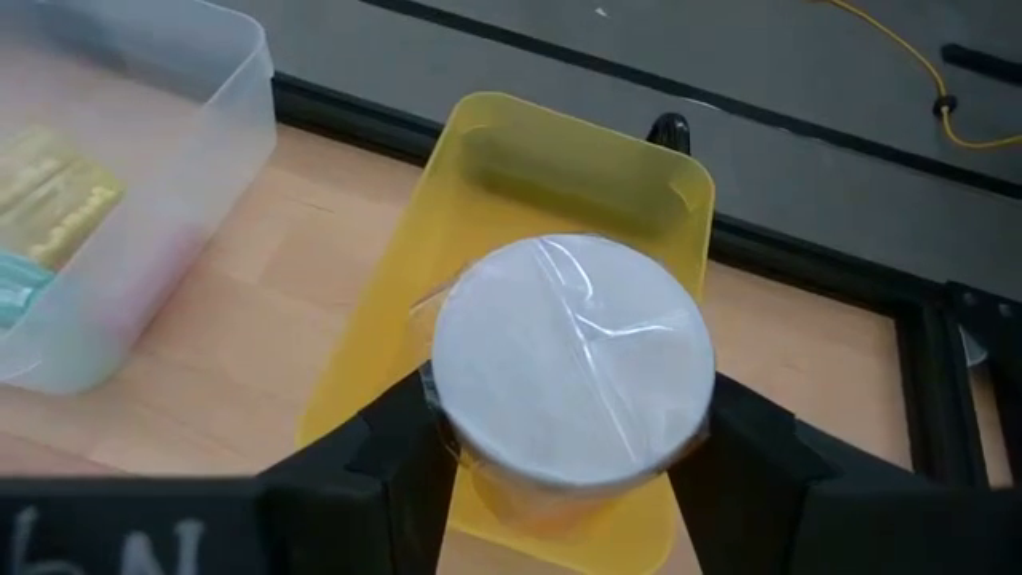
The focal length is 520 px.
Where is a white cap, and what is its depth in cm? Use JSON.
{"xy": [572, 350], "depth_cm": 7.9}
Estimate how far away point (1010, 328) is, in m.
0.287
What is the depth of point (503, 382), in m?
0.076
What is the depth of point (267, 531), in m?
0.038
